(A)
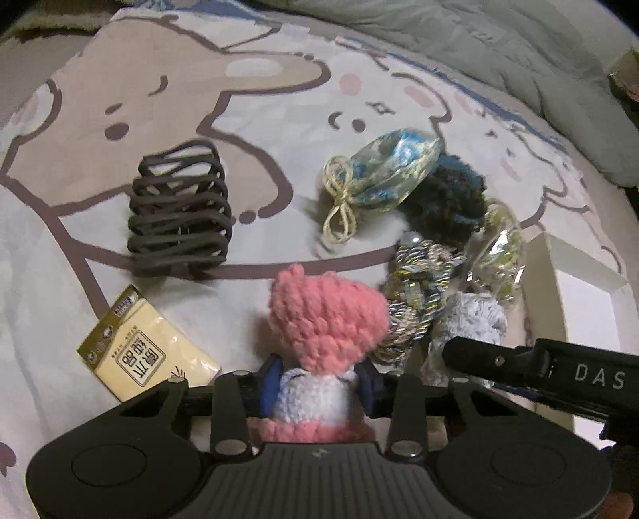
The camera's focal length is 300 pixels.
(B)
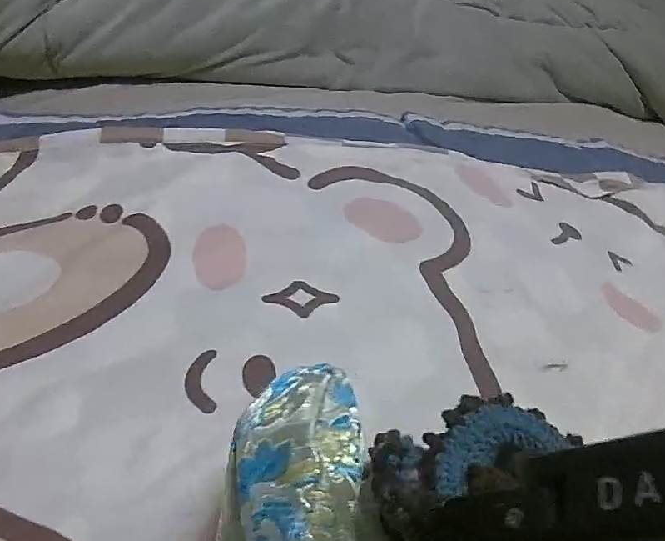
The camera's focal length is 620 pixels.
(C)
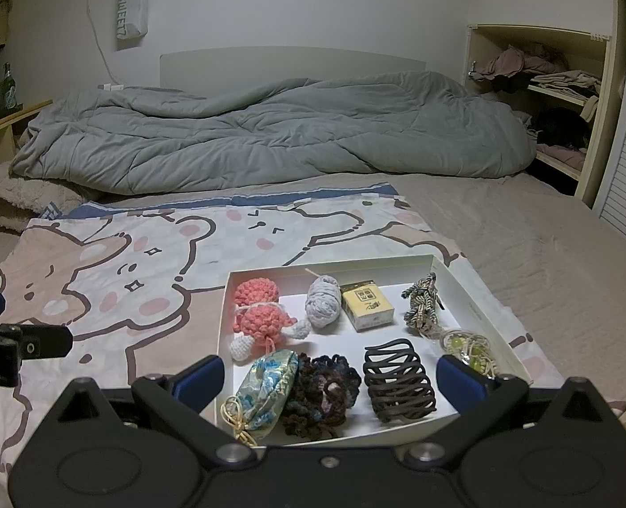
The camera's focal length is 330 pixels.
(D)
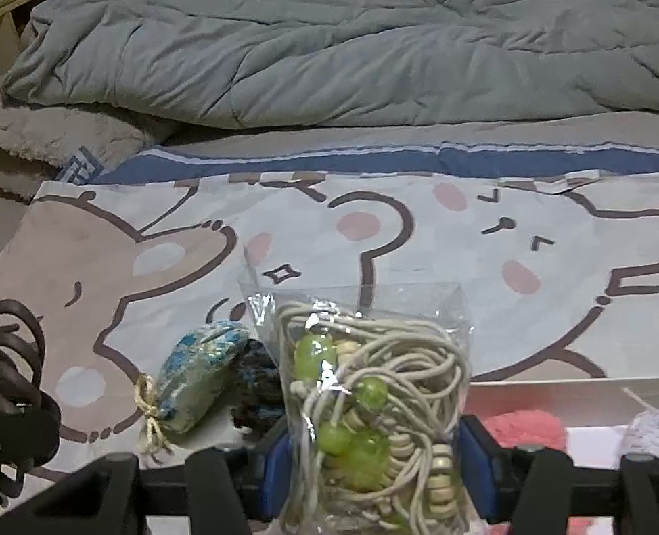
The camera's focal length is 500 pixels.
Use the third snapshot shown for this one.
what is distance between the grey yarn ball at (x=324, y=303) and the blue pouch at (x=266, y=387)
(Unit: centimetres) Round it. 17
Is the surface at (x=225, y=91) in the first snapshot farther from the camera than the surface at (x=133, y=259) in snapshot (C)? No.
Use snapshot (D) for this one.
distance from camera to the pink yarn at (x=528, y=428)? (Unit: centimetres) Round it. 27
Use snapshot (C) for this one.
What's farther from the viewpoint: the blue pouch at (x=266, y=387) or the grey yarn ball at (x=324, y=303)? grey yarn ball
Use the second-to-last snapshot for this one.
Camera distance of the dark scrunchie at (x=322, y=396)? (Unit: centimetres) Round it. 28
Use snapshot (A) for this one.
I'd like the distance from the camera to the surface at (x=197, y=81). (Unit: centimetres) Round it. 25
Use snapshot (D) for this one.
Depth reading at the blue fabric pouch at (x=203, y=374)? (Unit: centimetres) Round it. 33
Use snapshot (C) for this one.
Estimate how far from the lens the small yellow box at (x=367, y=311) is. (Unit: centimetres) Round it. 42
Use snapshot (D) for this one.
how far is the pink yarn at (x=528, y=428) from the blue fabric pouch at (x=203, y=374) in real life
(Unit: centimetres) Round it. 21
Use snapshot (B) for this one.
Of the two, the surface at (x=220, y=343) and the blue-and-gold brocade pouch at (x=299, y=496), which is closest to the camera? blue-and-gold brocade pouch at (x=299, y=496)
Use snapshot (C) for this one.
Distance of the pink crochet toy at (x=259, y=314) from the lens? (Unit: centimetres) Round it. 38
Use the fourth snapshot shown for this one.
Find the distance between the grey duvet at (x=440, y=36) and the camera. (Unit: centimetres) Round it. 70
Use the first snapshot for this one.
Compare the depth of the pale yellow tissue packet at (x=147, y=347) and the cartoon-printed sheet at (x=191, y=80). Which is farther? cartoon-printed sheet
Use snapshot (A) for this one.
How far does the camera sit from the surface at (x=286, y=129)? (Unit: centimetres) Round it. 25
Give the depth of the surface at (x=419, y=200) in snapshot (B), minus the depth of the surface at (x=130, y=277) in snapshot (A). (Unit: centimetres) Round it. 24
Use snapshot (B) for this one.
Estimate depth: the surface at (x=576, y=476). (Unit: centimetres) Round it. 10
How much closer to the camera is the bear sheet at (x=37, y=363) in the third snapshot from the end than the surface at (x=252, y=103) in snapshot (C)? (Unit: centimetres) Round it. 89
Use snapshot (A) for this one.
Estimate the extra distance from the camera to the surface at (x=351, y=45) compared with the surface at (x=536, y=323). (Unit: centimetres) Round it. 8
